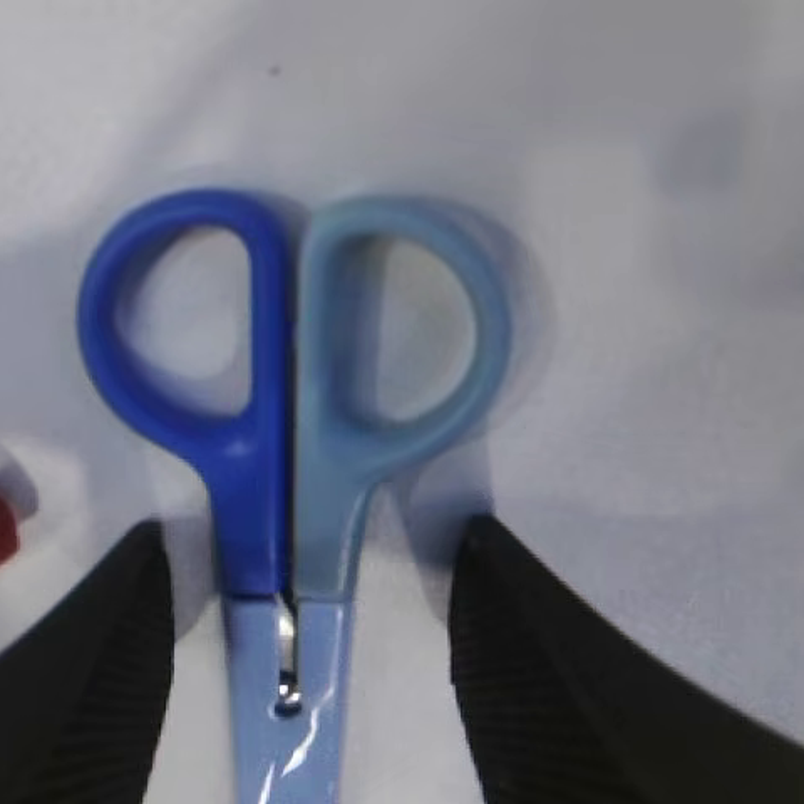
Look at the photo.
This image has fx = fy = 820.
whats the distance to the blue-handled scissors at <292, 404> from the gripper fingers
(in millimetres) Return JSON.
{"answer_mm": 26}
